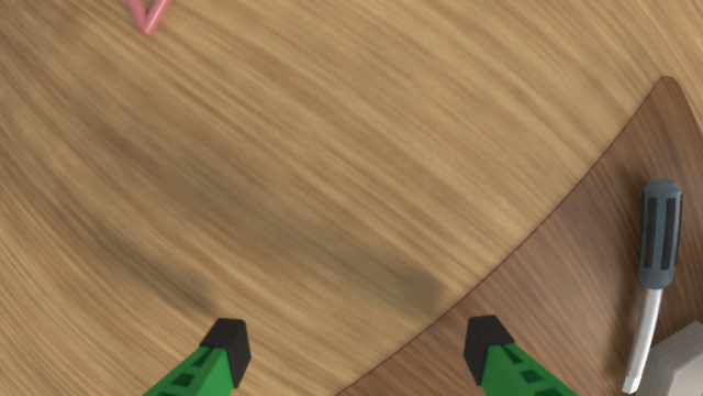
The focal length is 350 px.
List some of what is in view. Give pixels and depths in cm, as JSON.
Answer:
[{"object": "screwdriver", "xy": [654, 266], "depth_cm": 9.3}]

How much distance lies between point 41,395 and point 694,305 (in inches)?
14.64

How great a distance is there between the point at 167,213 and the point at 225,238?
2.3cm

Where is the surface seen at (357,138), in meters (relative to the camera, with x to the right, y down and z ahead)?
(0.002, -0.018, 0.101)

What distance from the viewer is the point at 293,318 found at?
0.110 m

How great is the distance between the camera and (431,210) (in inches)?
4.10

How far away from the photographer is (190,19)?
0.311ft

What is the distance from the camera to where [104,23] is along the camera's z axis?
0.094m

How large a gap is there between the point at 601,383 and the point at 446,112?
14.3 cm

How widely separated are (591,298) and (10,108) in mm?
260

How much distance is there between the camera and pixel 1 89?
0.318ft

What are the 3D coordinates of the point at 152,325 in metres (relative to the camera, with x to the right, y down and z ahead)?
(-0.077, 0.049, 0.112)

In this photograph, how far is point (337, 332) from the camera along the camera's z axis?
11.1 centimetres

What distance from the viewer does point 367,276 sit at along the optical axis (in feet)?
0.353

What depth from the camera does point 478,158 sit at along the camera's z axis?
0.333 ft
